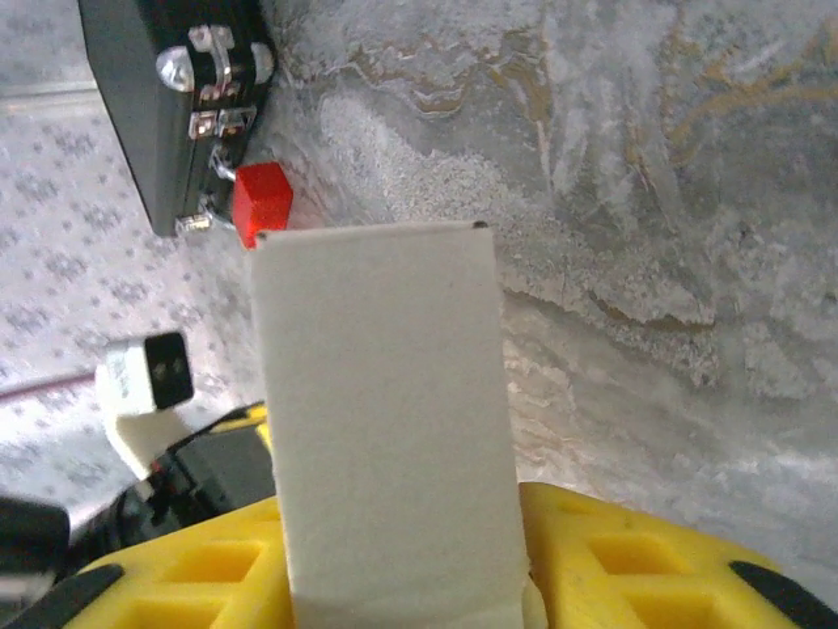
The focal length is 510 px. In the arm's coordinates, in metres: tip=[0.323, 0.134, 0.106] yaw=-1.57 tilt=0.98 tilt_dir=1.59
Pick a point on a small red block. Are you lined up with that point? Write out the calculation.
Small red block: pixel (263, 195)
Spot straight below the gripper: (704, 354)
Offset right in the picture ≈ -0.286 m
Offset up in the picture ≈ -0.004 m
Picture right, in the arm's axes = (cos(yaw), sin(yaw)) = (cos(-1.57), sin(-1.57)) = (0.001, -1.000)
Picture up, in the arm's axes = (-sin(yaw), cos(yaw)) = (1.000, 0.001)
Move = offset right × picture right + offset up × picture up = -0.286 × (0.001, -1.000) + (-0.004) × (1.000, 0.001) = (-0.004, 0.286) m
Goal = tip + move = (0.323, 0.134) + (-0.004, 0.286) = (0.319, 0.420) m
Length of the move = √((-0.004)² + 0.286²) = 0.286 m
Lined up (within 0.02 m)? 0.286 ≥ 0.02, so no
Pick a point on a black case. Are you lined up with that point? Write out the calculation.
Black case: pixel (181, 66)
Spot straight below the gripper: (704, 354)
Offset right in the picture ≈ -0.264 m
Offset up in the picture ≈ 0.075 m
Picture right, in the arm's axes = (cos(yaw), sin(yaw)) = (cos(-1.57), sin(-1.57)) = (0.001, -1.000)
Picture up, in the arm's axes = (-sin(yaw), cos(yaw)) = (1.000, 0.001)
Move = offset right × picture right + offset up × picture up = -0.264 × (0.001, -1.000) + 0.075 × (1.000, 0.001) = (0.075, 0.264) m
Goal = tip + move = (0.323, 0.134) + (0.075, 0.264) = (0.398, 0.398) m
Length of the move = √(0.075² + 0.264²) = 0.274 m
Lined up (within 0.02 m)? 0.274 ≥ 0.02, so no
